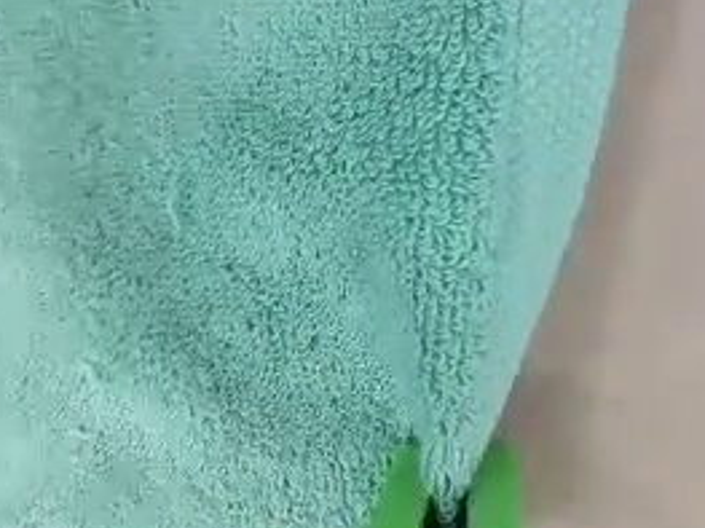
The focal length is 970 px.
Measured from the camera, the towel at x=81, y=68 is 0.14 m away.
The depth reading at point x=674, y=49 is 0.14 m.
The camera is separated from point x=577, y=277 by 0.15 m.
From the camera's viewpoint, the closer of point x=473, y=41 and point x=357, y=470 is point x=473, y=41.
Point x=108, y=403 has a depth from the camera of 0.16 m.
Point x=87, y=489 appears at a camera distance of 0.17 m.
